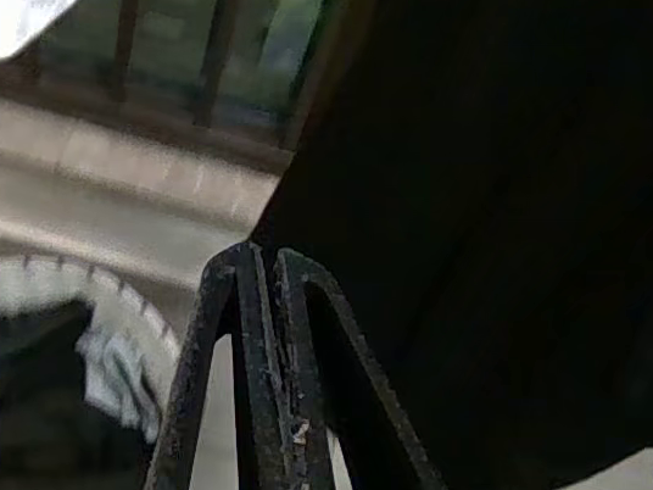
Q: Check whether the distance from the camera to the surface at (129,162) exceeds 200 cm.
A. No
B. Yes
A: A. No
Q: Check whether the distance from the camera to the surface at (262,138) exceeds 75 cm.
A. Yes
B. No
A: A. Yes
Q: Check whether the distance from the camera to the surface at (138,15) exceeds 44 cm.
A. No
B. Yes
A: B. Yes
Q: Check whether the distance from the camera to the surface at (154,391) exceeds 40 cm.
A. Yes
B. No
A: A. Yes
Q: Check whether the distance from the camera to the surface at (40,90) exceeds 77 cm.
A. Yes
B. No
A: A. Yes
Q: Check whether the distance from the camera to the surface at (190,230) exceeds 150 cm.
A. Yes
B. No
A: B. No
